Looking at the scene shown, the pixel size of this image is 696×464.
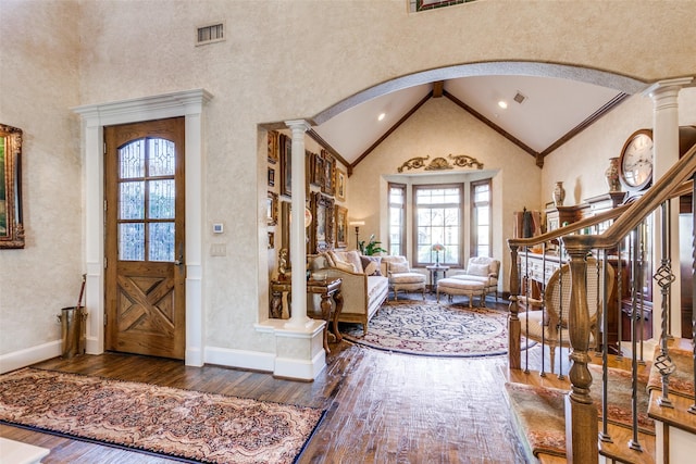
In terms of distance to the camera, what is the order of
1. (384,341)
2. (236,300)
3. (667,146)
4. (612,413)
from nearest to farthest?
1. (612,413)
2. (667,146)
3. (236,300)
4. (384,341)

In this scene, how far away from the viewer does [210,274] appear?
3123 mm

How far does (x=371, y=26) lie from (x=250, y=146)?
1.48m

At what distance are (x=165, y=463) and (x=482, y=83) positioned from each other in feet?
20.9

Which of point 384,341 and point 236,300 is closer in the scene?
point 236,300

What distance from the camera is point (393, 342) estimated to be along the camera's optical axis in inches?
151

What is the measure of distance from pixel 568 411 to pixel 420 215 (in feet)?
22.3

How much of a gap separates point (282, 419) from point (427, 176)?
668cm

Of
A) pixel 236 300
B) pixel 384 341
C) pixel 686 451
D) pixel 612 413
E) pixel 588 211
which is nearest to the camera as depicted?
pixel 686 451

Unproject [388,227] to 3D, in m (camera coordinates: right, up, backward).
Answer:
(0.96, 0.10, -7.57)

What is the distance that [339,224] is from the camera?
6.80 metres

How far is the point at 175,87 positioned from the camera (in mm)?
3242

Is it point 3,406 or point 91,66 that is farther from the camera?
point 91,66

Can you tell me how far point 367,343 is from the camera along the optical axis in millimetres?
3803

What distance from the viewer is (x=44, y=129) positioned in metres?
3.26

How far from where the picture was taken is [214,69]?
123 inches

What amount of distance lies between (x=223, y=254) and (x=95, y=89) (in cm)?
240

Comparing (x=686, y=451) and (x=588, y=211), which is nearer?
(x=686, y=451)

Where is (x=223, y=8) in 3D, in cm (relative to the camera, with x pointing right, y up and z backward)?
(-120, 216, -312)

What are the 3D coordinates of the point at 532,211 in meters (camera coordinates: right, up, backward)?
(3.68, 0.41, -6.44)

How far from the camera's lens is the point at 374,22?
271 cm

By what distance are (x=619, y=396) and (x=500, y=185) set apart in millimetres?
5543

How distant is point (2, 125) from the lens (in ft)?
9.59
